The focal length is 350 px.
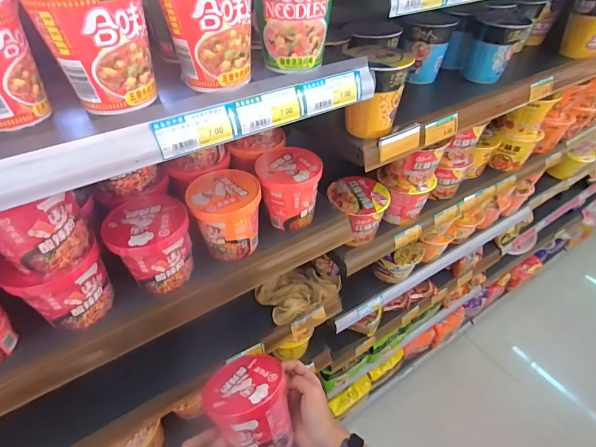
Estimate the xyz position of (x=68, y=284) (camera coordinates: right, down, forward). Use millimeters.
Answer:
(-287, 76, 438)

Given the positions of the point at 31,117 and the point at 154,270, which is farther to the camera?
the point at 154,270

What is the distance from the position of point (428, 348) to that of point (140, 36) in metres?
1.650

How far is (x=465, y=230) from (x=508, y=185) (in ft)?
0.575

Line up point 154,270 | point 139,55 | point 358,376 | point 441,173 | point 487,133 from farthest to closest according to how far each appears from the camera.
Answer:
point 358,376 > point 487,133 > point 441,173 > point 154,270 > point 139,55

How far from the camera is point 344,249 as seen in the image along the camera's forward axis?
0.764 meters

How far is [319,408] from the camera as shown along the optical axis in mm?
503

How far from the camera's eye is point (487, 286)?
1.707m

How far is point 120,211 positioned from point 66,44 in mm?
252

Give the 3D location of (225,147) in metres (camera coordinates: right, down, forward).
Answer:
(-0.130, -0.136, 0.623)

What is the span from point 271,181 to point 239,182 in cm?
5.2

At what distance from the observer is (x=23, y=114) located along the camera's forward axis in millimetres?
346

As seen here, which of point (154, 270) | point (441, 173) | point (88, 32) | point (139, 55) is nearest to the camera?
point (88, 32)

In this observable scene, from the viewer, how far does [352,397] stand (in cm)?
133.6

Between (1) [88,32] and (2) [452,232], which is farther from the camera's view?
(2) [452,232]

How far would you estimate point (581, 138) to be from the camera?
124.6 centimetres

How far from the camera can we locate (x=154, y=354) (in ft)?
3.045

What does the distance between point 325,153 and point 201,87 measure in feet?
1.213

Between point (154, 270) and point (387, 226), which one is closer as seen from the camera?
point (154, 270)

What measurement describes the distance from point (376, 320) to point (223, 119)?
3.068 ft

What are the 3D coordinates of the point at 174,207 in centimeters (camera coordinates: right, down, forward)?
(-18.2, -2.4, 51.7)

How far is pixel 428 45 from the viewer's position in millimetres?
700

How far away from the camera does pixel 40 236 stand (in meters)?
0.390
